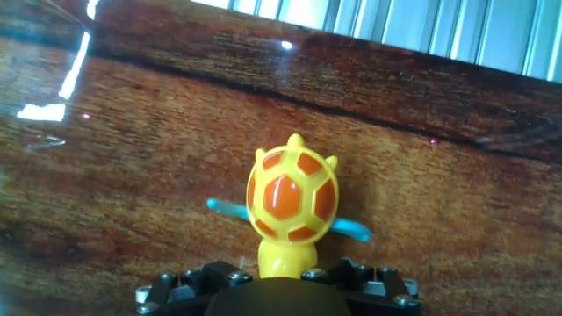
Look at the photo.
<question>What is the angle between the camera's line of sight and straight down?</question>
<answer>~4°.</answer>
